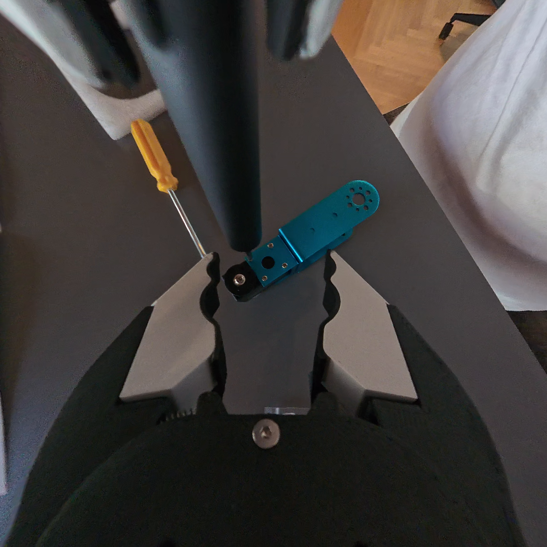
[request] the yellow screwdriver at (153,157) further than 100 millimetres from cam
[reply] Yes.
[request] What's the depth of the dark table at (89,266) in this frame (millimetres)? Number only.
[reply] 195
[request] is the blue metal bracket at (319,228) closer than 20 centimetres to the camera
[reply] Yes.
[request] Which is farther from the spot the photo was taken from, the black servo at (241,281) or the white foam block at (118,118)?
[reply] white foam block
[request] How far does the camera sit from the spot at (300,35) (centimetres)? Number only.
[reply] 3.4
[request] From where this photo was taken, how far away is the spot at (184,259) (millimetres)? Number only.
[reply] 196
